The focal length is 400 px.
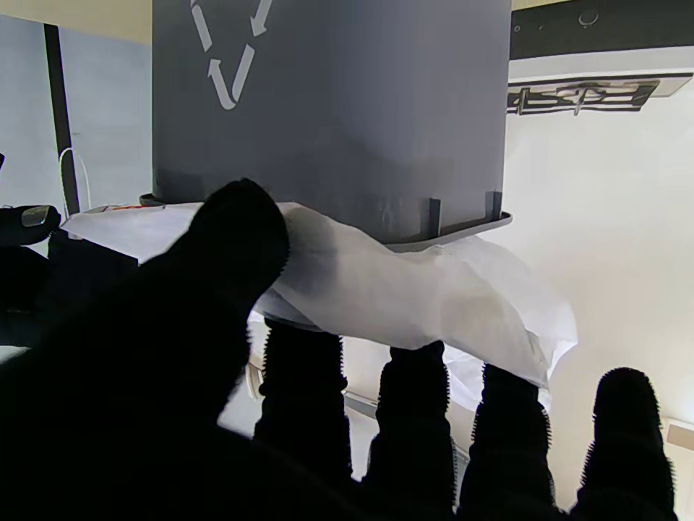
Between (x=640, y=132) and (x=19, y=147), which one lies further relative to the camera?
(x=19, y=147)

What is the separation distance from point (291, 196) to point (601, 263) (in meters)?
0.467

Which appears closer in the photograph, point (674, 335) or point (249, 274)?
point (249, 274)

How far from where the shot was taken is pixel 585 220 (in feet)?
1.658

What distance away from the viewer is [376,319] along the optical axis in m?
0.115

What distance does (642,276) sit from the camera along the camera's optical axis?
46.8 centimetres

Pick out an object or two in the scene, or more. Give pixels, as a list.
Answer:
- film (401,289)

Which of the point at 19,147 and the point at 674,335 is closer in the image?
the point at 674,335

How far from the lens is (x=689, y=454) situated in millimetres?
435

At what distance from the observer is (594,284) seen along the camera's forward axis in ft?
1.635

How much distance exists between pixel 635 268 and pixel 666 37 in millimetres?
277

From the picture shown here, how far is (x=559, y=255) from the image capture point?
1.716 ft

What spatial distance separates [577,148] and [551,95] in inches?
3.21

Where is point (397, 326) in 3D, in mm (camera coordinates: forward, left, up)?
(117, -16, -20)

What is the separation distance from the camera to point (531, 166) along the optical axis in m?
0.543

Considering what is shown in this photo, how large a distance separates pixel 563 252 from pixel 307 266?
51.4cm

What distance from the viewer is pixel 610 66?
471mm

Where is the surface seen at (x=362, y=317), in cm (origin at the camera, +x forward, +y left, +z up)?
(11.4, -0.5, -1.6)
